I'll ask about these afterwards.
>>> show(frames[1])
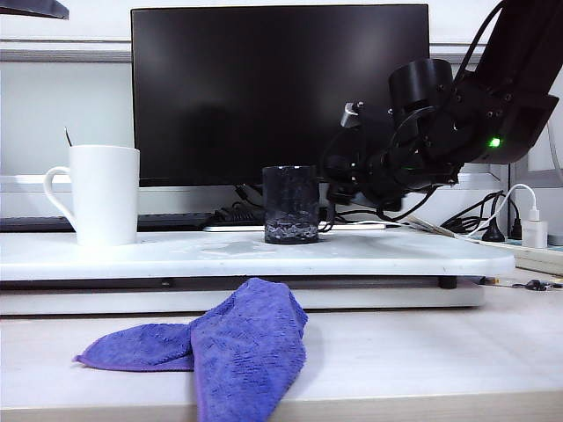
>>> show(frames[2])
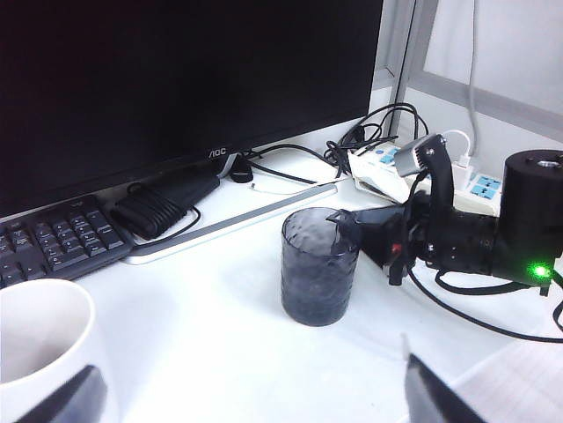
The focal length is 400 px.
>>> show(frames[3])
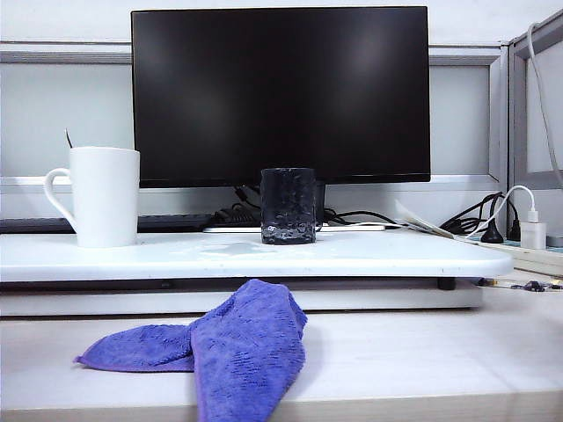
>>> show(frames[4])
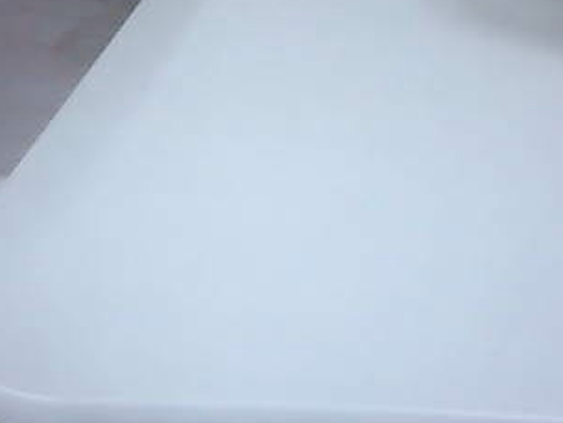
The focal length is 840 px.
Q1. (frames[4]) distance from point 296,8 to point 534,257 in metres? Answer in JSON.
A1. {"result_m": 0.183}

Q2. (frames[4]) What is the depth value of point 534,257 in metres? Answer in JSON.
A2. {"result_m": 0.244}

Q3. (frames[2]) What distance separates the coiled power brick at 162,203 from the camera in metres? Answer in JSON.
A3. {"result_m": 0.524}

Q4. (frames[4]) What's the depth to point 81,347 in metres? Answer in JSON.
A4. {"result_m": 0.221}

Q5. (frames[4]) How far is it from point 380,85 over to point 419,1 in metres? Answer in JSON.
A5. {"result_m": 0.078}

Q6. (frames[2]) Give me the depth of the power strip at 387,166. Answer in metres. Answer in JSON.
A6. {"result_m": 0.727}

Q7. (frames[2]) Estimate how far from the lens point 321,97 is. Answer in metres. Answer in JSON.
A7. {"result_m": 0.570}

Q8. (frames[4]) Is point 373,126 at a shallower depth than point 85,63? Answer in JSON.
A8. {"result": true}

